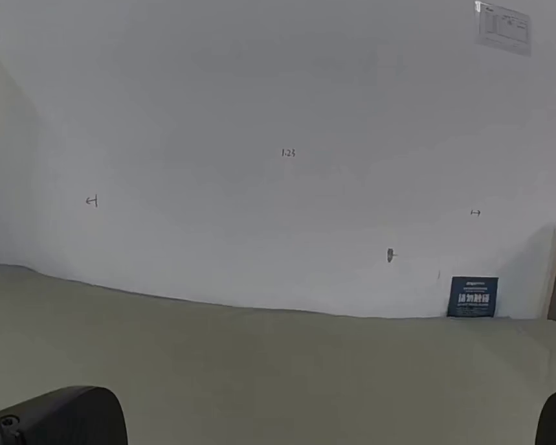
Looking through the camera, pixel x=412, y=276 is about 1.106m away.
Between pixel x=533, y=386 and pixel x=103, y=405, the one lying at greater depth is pixel x=533, y=386.
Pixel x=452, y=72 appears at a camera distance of 1.002m.
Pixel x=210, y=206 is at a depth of 1.128m.
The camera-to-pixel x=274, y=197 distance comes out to 1.107m.
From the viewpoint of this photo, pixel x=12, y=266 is 1.194m away.
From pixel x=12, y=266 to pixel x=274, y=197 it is 1.049m.
